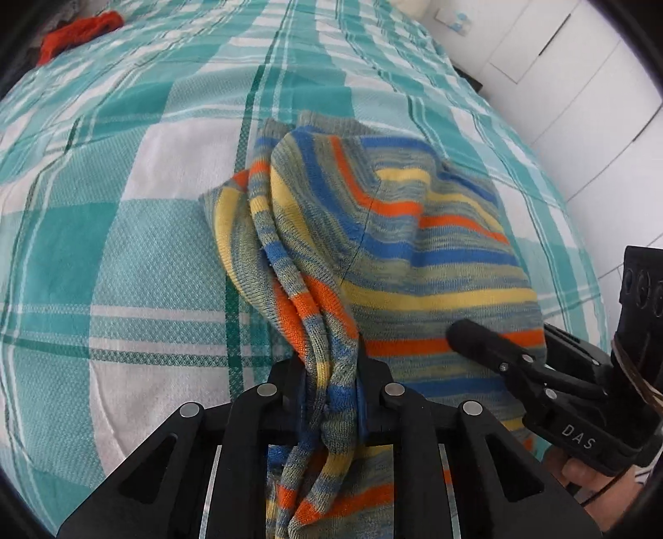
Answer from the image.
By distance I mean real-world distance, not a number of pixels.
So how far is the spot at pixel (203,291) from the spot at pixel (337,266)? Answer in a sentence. Measured in 3D, the distance from the spot at pixel (203,291) to the spot at pixel (337,266) is 2.5 inches.
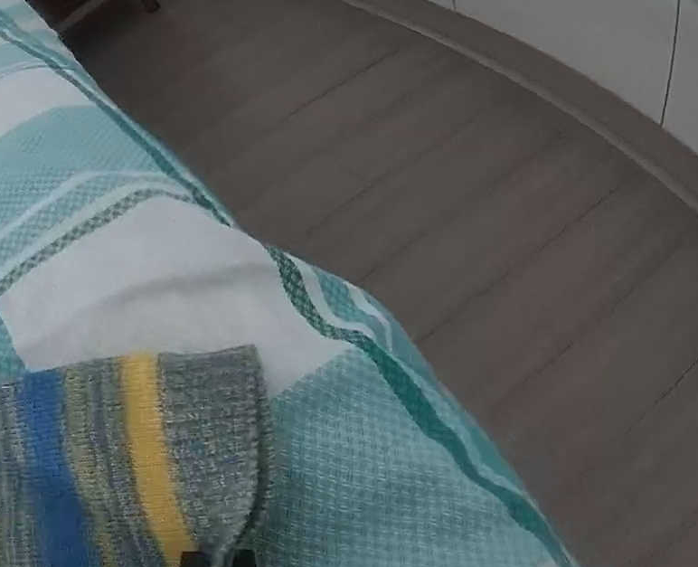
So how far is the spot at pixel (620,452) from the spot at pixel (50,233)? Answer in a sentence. Measured in 3D, the distance from the spot at pixel (620,452) to the spot at pixel (50,233) is 24.7 inches.
